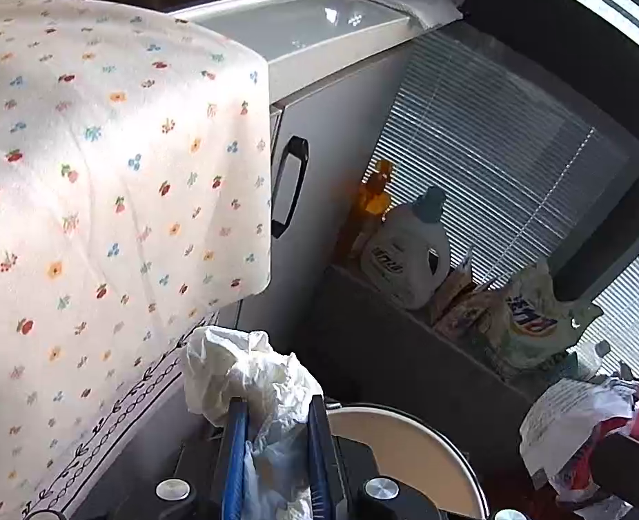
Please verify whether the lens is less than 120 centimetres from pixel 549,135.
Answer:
yep
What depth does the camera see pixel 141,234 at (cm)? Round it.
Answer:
19 centimetres
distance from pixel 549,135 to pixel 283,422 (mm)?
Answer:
707 millimetres
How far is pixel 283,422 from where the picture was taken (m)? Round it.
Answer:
0.11 metres
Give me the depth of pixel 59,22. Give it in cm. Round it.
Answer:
20 centimetres
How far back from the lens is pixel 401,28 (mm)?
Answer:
393 millimetres
